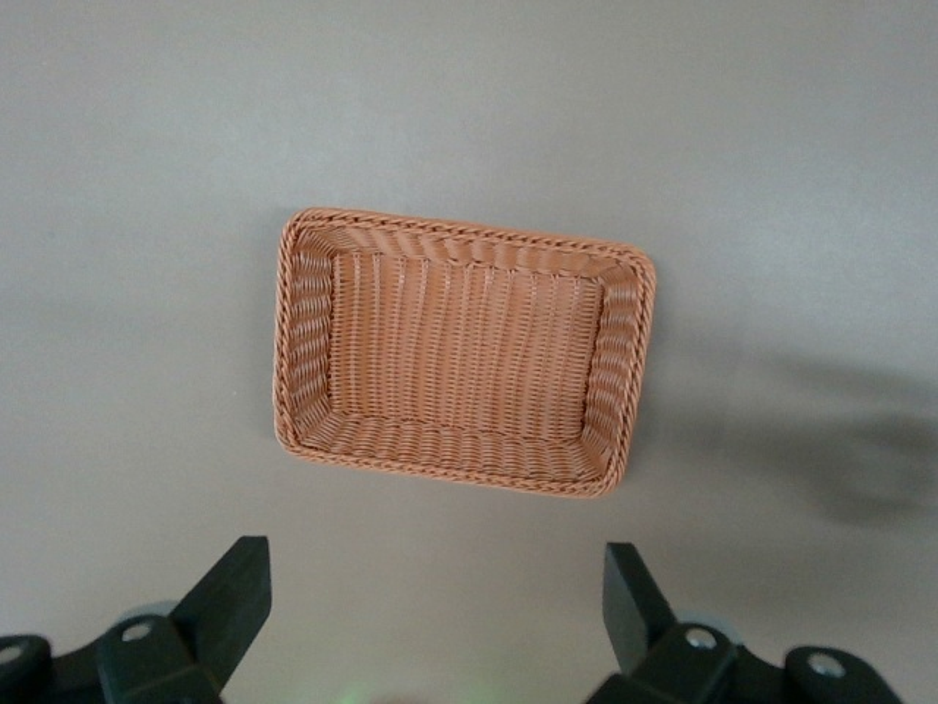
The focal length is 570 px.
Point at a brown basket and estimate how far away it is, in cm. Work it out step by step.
Pixel: (450, 351)
Opposite edges: (277, 328), (641, 376)
Size in the image = √((641 − 277)² + (376 − 328)²) = 367 px
Real size ≈ 34.5 cm
Depth = focal length × real size / size in the image = 570 × 34.5 / 367 = 53.6 cm
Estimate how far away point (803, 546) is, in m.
0.61
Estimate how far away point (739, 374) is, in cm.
58.2
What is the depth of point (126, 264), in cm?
59.2
